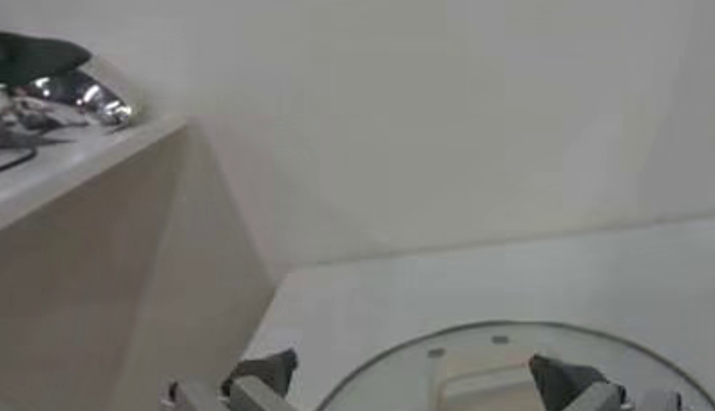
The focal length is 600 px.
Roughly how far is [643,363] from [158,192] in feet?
1.803

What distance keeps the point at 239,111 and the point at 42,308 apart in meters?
0.392

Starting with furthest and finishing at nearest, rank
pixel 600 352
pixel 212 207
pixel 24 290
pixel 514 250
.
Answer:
pixel 24 290 > pixel 212 207 > pixel 514 250 > pixel 600 352

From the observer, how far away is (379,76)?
24.93 inches

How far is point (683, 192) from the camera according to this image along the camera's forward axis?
0.624 m

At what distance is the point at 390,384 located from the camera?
460 mm

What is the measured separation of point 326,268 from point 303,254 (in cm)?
4.8

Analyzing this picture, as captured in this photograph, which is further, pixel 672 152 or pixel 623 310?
pixel 672 152

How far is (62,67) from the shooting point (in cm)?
61.1

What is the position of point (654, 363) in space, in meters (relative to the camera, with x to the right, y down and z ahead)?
(0.220, 0.117, 0.426)

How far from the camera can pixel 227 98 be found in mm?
667

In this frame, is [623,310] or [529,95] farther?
[529,95]

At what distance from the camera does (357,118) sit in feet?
2.138

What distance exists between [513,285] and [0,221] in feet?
1.405

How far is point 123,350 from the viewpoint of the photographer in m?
0.804

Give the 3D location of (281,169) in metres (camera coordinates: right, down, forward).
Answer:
(-0.085, -0.041, 0.685)

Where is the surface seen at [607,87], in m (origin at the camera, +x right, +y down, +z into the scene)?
(0.258, -0.121, 0.601)

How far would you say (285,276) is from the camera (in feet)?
2.401

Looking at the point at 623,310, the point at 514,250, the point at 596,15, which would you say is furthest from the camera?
the point at 514,250

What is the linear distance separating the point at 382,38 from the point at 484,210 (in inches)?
8.56

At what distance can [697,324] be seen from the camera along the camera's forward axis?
45.7cm

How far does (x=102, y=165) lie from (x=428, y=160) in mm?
325

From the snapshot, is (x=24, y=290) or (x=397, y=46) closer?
(x=397, y=46)
